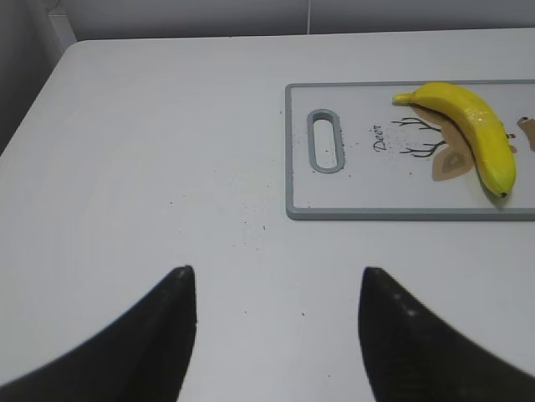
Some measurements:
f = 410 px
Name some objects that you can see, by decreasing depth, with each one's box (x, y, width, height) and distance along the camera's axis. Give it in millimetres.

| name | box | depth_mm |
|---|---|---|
| gray cutting board | [285, 80, 250, 140] | 465 |
| yellow banana | [394, 82, 122, 115] | 446 |

